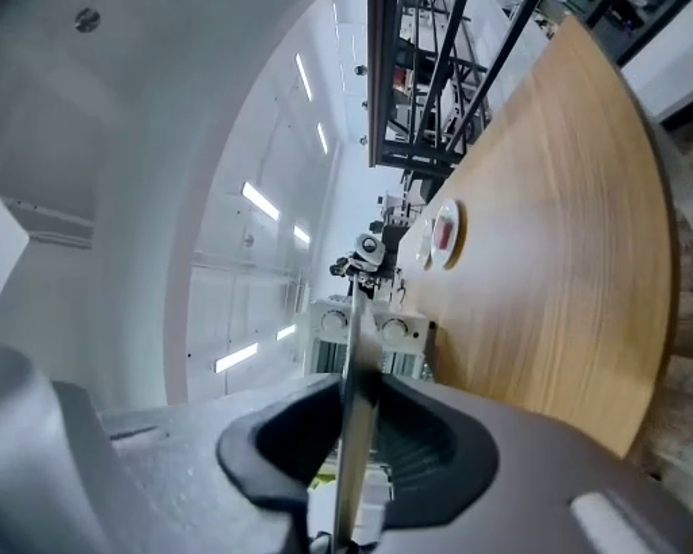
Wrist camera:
Which is the closer of the two, the spot at pixel (219, 254) or the spot at pixel (500, 272)? the spot at pixel (500, 272)
Depth difference? the spot at pixel (195, 220) vs. the spot at pixel (432, 349). No need to be exact. 0.87 metres
Give me the range from the camera to the spot at pixel (447, 292). No need to be exact. 0.40 metres
Distance to the spot at pixel (503, 173) exceeds distance to the spot at pixel (535, 252) by how much? No need to be exact. 0.06 metres
